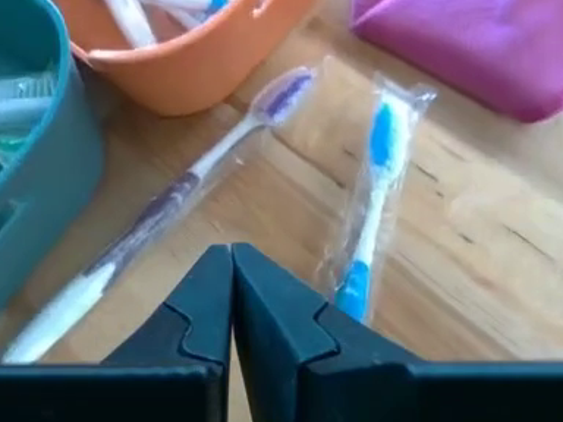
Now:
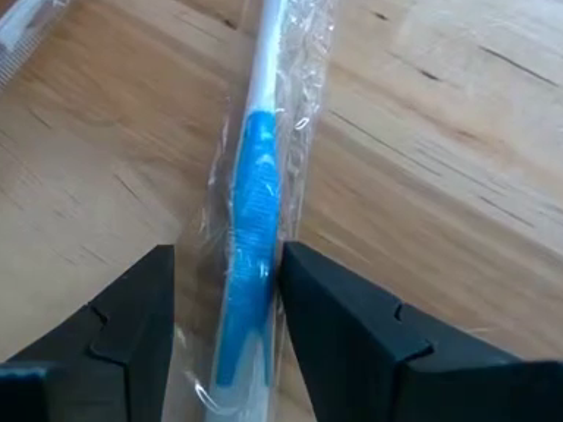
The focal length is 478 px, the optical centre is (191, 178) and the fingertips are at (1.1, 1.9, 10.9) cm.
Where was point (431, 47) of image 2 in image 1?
[471, 221]
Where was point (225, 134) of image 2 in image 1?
[325, 253]
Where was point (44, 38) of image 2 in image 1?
[224, 178]
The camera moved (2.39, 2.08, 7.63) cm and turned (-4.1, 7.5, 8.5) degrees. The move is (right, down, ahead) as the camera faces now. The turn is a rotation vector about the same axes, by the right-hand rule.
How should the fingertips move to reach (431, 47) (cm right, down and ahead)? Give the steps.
In image 1: (471, 221)
Lens distortion: small
Corrected for the turn = (471, 221) rotated by (4.1, -7.5, -8.5) degrees = (393, 150)
Disparity in y = 150 - 47 = 103 px
Pixels from centre = 150 - 178 = -28 px
Depth = (focal length · move down - pixels from centre · move ahead) / disparity = (478 · 2.08 - (-28) · 7.63) / 103 = (994.24 - (-213.64)) / 103 = 1207.88 / 103 = 11.7 cm
Right of the camera = (x - centre x) · depth / focal length = (431 - 191) · 11.7 / 478 = 5.9 cm
Down from the camera = (y - centre y) · depth / focal length = (47 - 178) · 11.7 / 478 = -3.2 cm
Offset = (right, down, depth) - fingertips = (5.9, -3.2, 11.7) - (1.1, 1.9, 10.9) = (4.8, -5.1, 0.8) cm
Between the fingers? no
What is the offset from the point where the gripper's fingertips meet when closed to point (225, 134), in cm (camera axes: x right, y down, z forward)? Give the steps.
In image 1: (325, 253)
Lens distortion: small
Corrected for the turn = (325, 253) rotated by (4.1, -7.5, -8.5) degrees = (266, 201)
Disparity in y = 201 - 134 = 67 px
Pixels from centre = 201 - 178 = 23 px
Depth = (focal length · move down - pixels from centre · move ahead) / disparity = (478 · 2.08 - 23 · 7.63) / 67 = (994.24 - 175.49) / 67 = 818.75 / 67 = 12.2 cm
Right of the camera = (x - centre x) · depth / focal length = (225 - 191) · 12.2 / 478 = 0.9 cm
Down from the camera = (y - centre y) · depth / focal length = (134 - 178) · 12.2 / 478 = -1.1 cm
Offset = (right, down, depth) - fingertips = (0.9, -1.1, 12.2) - (1.1, 1.9, 10.9) = (-0.2, -3.0, 1.3) cm
Between the fingers? no
